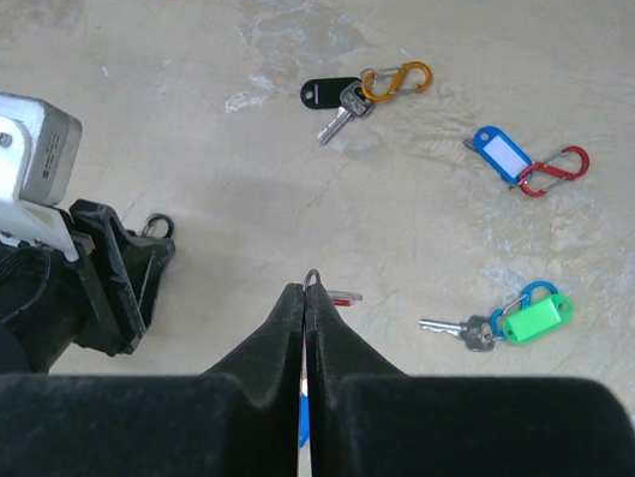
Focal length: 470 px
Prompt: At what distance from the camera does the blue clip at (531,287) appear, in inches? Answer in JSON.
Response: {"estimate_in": 12.8}

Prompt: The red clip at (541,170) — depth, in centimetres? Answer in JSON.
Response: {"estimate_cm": 33.0}

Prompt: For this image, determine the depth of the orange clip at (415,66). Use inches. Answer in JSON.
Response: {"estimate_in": 13.6}

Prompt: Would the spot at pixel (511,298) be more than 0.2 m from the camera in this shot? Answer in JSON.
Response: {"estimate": true}

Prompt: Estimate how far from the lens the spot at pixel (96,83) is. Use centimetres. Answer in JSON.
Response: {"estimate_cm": 37.4}

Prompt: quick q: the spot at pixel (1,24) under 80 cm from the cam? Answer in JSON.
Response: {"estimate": true}

